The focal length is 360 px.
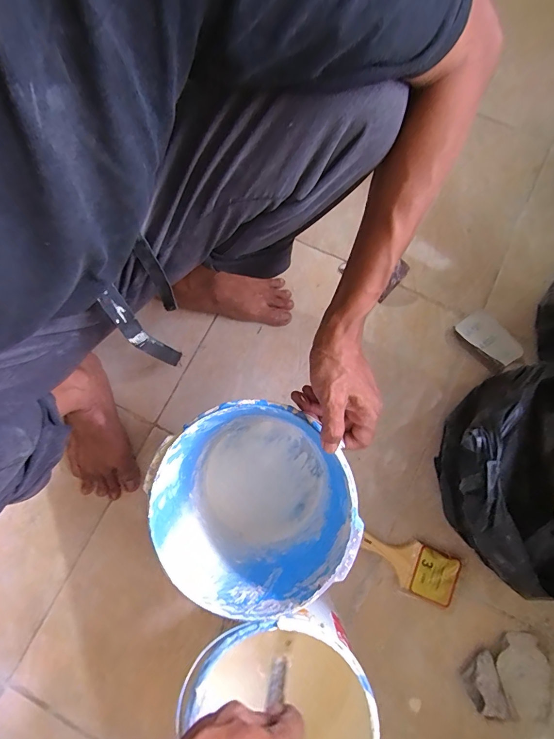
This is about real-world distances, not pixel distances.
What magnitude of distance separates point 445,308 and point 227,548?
501mm

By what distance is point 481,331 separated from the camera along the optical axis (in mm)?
594

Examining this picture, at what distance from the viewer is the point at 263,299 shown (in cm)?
60.3

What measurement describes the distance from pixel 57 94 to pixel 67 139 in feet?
0.079

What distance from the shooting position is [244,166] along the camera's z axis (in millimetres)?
302

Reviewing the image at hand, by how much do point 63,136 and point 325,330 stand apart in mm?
248

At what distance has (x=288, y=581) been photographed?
1.308 feet

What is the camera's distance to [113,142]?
0.230 m

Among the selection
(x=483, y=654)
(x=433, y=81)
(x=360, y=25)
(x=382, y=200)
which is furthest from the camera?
(x=483, y=654)

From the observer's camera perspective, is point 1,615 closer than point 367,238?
No

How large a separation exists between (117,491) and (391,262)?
0.501 metres

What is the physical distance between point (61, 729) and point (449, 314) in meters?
0.817

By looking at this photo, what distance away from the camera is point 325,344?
35.7cm

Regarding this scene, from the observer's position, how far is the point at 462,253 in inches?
25.30

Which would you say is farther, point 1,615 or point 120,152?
point 1,615

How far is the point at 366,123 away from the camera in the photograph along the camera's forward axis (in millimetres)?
263

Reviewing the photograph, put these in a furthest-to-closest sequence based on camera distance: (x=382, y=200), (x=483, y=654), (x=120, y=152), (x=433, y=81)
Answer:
(x=483, y=654)
(x=382, y=200)
(x=433, y=81)
(x=120, y=152)

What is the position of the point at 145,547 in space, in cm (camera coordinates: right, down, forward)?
(-19.8, 26.7, 54.6)

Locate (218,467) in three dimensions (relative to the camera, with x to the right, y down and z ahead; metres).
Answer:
(-0.092, 0.154, 0.569)

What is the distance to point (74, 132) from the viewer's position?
218 mm

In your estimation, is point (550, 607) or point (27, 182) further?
point (550, 607)

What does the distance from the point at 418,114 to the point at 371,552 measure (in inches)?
20.54

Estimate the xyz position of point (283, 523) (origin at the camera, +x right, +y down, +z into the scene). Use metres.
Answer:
(0.009, 0.233, 0.551)
